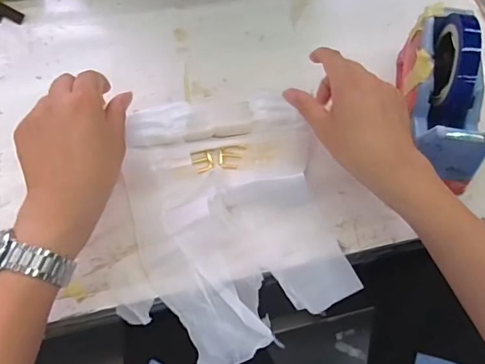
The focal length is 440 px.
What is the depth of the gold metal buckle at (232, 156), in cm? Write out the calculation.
Endpoints: (219, 152), (245, 152)
Real size ~ 3.0 cm
Apparent size = 245 - 219 = 26 px
Depth = focal length * real size / apparent size = 440 * 3.0 / 26 = 50.8 cm
